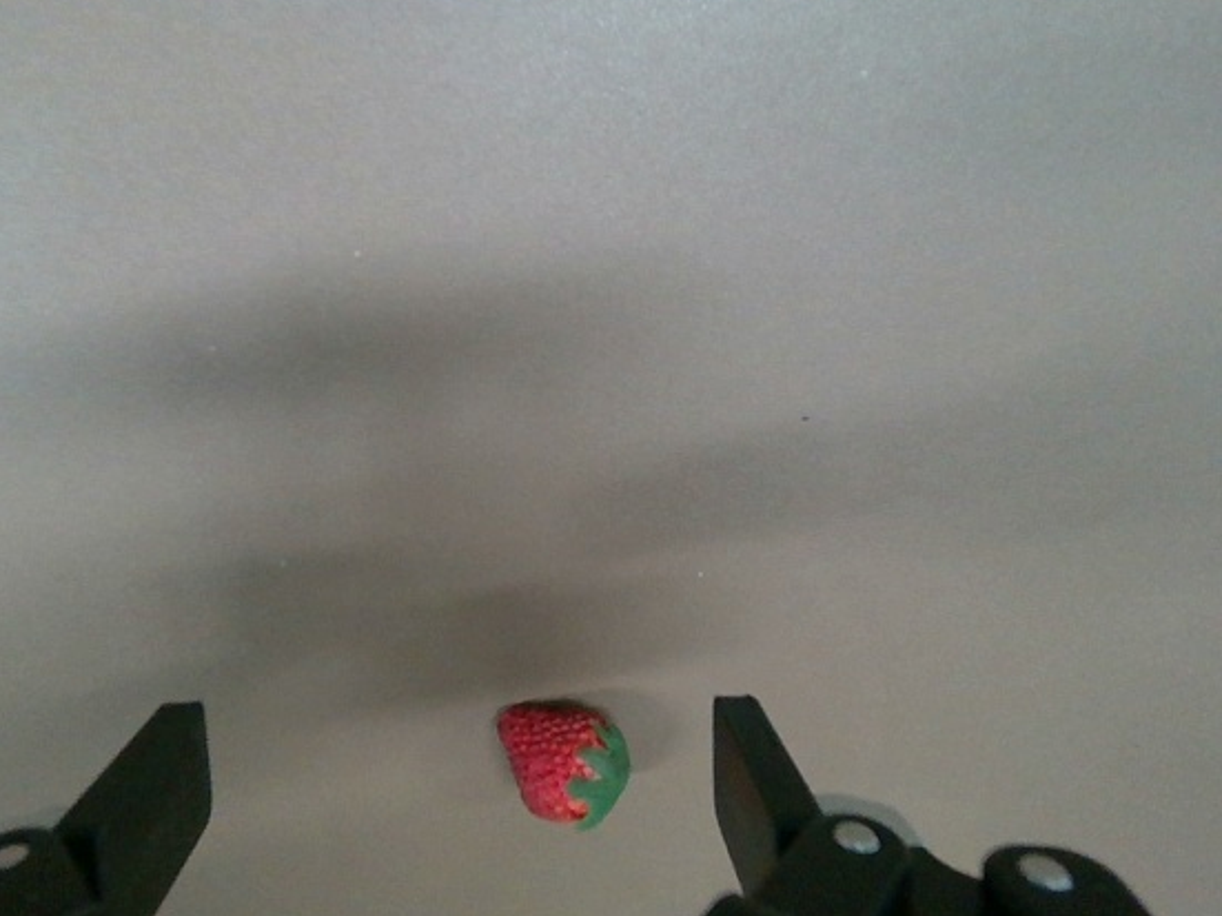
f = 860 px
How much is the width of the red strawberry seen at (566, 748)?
1.2 in
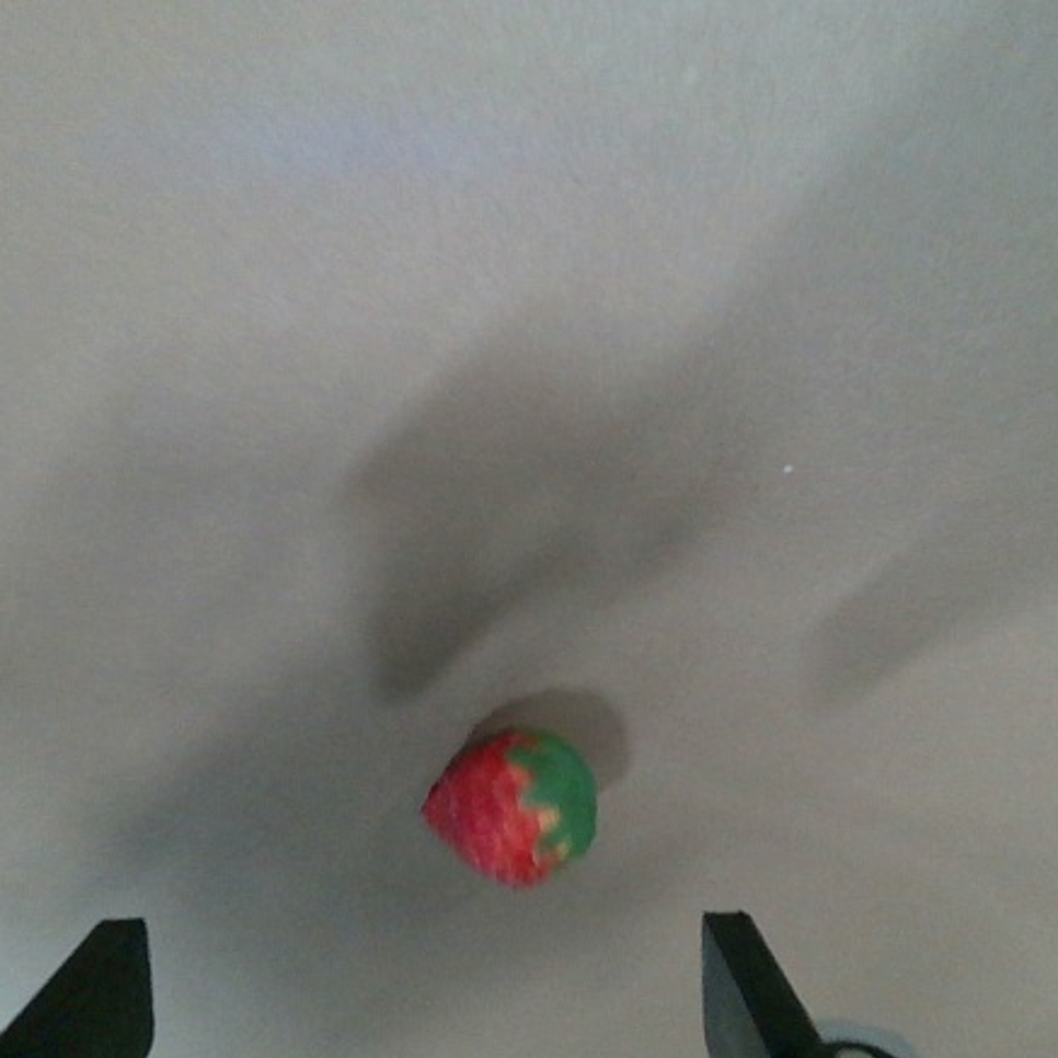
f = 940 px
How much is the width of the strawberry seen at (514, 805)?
1.3 in
